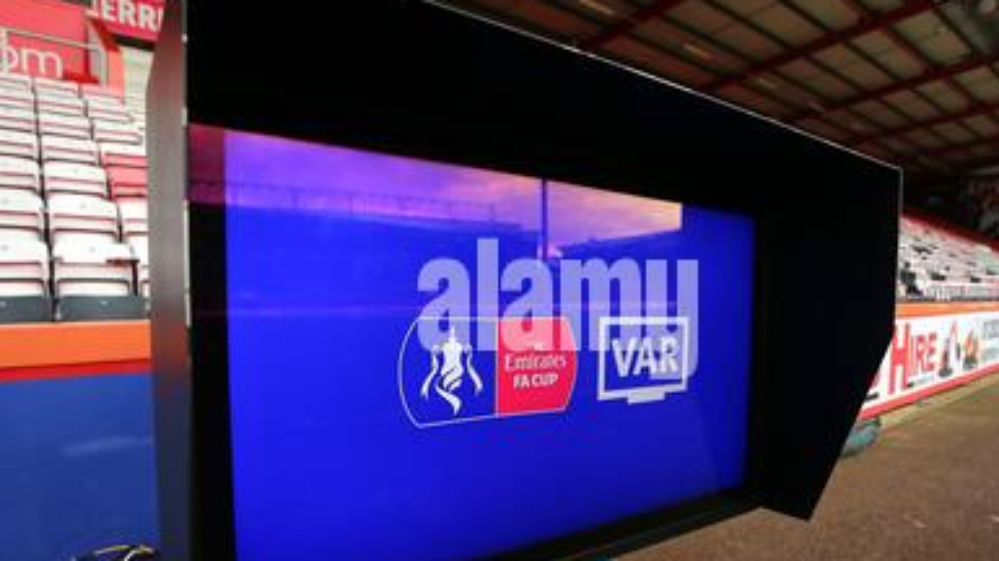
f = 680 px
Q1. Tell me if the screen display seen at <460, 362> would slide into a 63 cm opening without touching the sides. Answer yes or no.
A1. Yes.

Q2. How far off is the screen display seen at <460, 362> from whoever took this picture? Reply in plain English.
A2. 66.1 cm or so.

